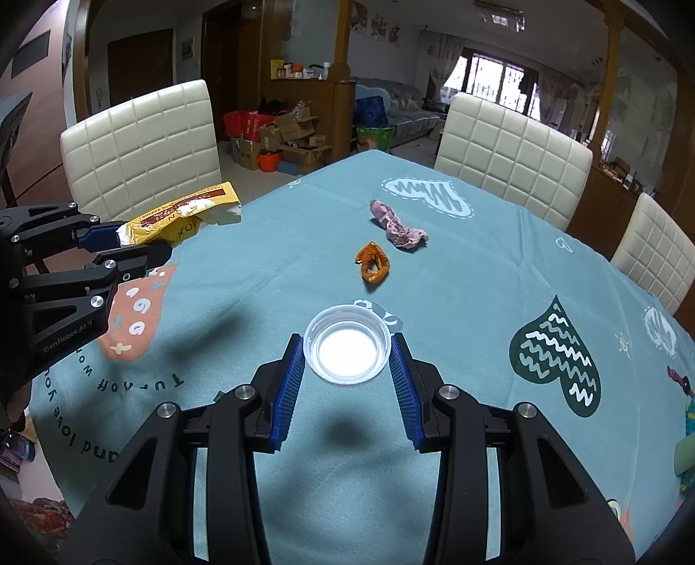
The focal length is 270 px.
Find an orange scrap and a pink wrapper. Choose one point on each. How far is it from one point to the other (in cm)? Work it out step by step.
Orange scrap: at (370, 256), depth: about 28.0 cm
Pink wrapper: at (406, 238), depth: about 31.2 cm
Offset across the image: about 5.3 cm
Depth offset = 31.2 - 28.0 = 3.2 cm
Straight-line distance = sqrt(offset across the image^2 + depth offset^2) = sqrt(5.3^2 + 3.2^2) = 6.2 cm
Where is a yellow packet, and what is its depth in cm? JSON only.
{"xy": [177, 220], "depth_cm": 13.3}
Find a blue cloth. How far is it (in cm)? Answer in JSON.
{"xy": [346, 491], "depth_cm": 13.4}
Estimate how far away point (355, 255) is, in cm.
30.2
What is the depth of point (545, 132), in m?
0.441
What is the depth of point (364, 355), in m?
0.122
